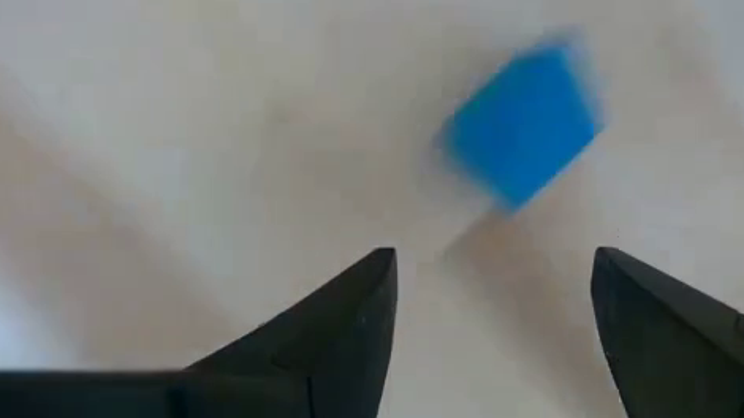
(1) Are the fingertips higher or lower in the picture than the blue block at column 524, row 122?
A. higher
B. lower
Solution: B
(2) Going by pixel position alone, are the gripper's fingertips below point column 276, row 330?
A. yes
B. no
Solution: B
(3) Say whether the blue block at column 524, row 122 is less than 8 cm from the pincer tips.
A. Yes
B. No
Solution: A
